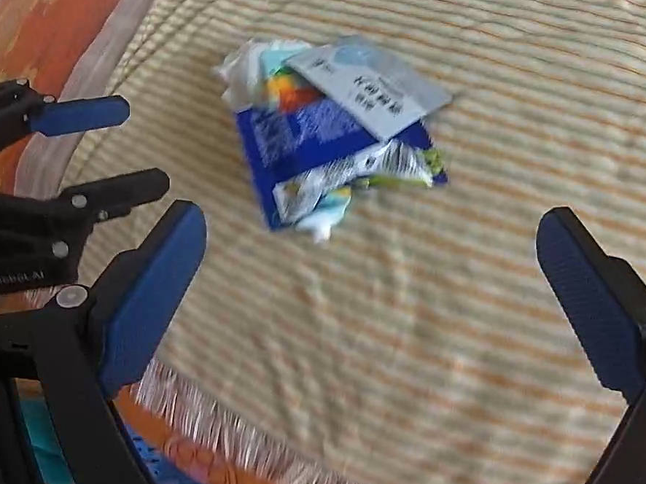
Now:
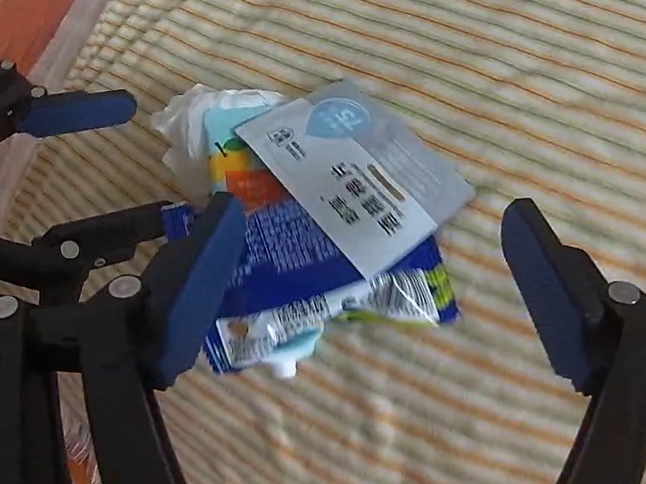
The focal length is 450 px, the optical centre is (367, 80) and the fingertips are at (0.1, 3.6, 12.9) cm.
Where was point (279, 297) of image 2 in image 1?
[323, 158]
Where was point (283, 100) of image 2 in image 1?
[316, 46]
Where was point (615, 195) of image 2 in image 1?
[551, 95]
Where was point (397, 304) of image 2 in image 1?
[404, 165]
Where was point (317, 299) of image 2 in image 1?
[349, 158]
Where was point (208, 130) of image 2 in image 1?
[264, 64]
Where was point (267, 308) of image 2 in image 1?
[315, 167]
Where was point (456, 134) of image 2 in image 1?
[436, 63]
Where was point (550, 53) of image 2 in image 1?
[499, 9]
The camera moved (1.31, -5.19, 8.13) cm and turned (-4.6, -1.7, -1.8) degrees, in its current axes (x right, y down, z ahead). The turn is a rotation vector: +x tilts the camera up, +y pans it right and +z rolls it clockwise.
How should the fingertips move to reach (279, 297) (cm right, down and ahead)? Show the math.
Same point in image 1: (323, 158)
Lens distortion: too large to triangulate
Depth by eye ≈ 13.4 cm
Right of the camera ≈ -2.9 cm
Down from the camera ≈ 7.2 cm
From the fingertips = (right, down, depth) - fingertips = (-2.9, 7.2, 13.4) - (0.1, 3.6, 12.9) = (-3.0, 3.6, 0.5) cm
Would closing now pinch that exact spot? no
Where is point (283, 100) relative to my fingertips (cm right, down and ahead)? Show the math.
Same point in image 1: (316, 46)
Lens distortion: small
With the camera's turn undone = (316, 46) rotated by (4.6, 1.7, 1.8) degrees = (331, 8)
Parallax in y = 8 - 100 = -92 px
Pixels from centre = 8 - 80 = -72 px
Depth = (focal length · move down - pixels from centre · move ahead) / parallax = (450 · (-5.19) - (-72) · 8.13) / (-92) = (-2335.5 - (-585.36)) / (-92) = -1750.14 / (-92) = 19.0 cm
Right of the camera = (x - centre x) · depth / focal length = (283 - 367) · 19.0 / 450 = -3.5 cm
Down from the camera = (y - centre y) · depth / focal length = (100 - 80) · 19.0 / 450 = 0.8 cm
From the fingertips = (right, down, depth) - fingertips = (-3.5, 0.8, 19.0) - (0.1, 3.6, 12.9) = (-3.6, -2.8, 6.1) cm
Would closing now pinch that exact spot? no
